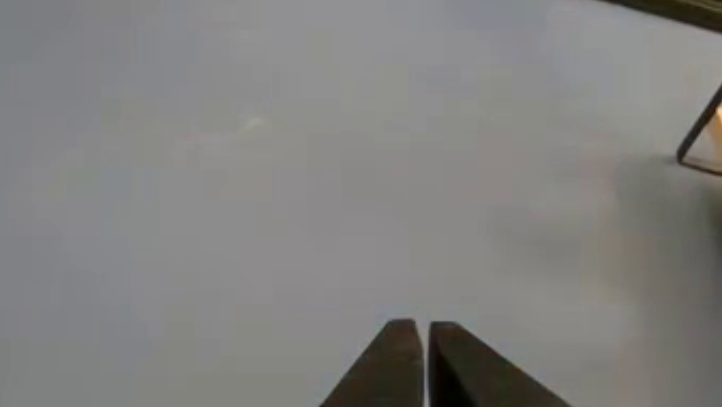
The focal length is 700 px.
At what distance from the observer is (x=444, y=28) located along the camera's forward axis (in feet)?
1.735

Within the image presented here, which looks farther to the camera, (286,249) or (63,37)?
(63,37)

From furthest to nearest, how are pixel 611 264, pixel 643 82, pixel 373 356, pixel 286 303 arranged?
pixel 643 82
pixel 611 264
pixel 286 303
pixel 373 356

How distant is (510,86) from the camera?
0.490m

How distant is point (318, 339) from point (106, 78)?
0.681 feet

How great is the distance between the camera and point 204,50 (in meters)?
0.444

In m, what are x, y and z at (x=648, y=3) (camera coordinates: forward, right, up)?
(0.633, 0.259, 0.180)

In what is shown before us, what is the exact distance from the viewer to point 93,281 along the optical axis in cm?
30.2

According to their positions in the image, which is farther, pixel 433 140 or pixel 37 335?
pixel 433 140

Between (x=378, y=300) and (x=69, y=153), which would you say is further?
(x=69, y=153)

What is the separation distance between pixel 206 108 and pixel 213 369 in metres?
0.174

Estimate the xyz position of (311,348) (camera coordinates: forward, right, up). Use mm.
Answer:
(301, -21, -63)

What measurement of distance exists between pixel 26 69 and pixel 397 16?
0.857 ft

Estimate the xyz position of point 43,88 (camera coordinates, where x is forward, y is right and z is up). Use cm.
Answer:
(38.6, -17.3, 6.2)

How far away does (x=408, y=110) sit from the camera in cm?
44.4

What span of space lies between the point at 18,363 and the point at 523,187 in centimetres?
28.0

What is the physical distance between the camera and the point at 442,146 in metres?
0.424

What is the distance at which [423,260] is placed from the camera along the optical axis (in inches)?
13.84

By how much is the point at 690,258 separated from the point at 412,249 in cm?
16.9

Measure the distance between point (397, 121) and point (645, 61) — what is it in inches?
9.99

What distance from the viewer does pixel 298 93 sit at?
43.1 cm

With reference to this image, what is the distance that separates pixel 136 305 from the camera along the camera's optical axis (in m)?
0.298

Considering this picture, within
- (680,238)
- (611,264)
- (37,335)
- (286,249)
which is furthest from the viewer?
(680,238)
